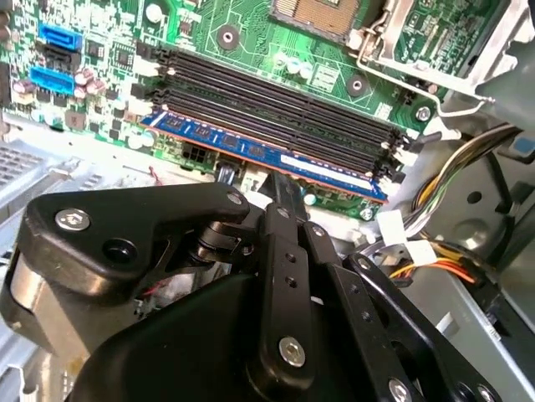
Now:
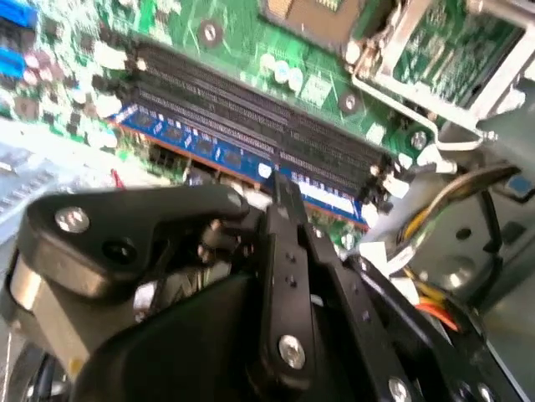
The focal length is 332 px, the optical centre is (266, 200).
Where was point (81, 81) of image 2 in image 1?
[121, 91]
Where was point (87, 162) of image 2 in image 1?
[127, 163]
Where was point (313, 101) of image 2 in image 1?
[323, 88]
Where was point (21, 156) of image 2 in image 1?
[73, 162]
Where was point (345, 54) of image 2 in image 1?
[349, 43]
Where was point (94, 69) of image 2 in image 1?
[132, 80]
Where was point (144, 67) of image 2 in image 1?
[173, 73]
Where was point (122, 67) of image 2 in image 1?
[156, 74]
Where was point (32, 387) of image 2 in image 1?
hidden
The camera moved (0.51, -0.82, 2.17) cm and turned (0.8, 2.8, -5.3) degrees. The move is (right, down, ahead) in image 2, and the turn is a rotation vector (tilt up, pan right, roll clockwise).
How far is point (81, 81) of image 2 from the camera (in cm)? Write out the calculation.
In image 1: (121, 91)
Lens distortion: small
With the camera's turn undone = (121, 91) rotated by (-0.8, -2.8, 5.3) degrees = (113, 80)
Parallax in x = 113 - 81 = 32 px
Pixels from centre = 113 - 266 = -153 px
Depth = (focal length · move right - pixels from centre · move ahead) / parallax = (332 · 0.51 - (-153) · 2.17) / 32 = (169.32 - (-332.01)) / 32 = 501.33 / 32 = 15.7 cm
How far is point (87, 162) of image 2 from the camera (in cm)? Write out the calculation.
In image 1: (127, 163)
Lens distortion: small
With the camera's turn undone = (127, 163) rotated by (-0.8, -2.8, 5.3) degrees = (112, 153)
Parallax in x = 112 - 87 = 25 px
Pixels from centre = 112 - 266 = -154 px
Depth = (focal length · move right - pixels from centre · move ahead) / parallax = (332 · 0.51 - (-154) · 2.17) / 25 = (169.32 - (-334.18)) / 25 = 503.5 / 25 = 20.1 cm
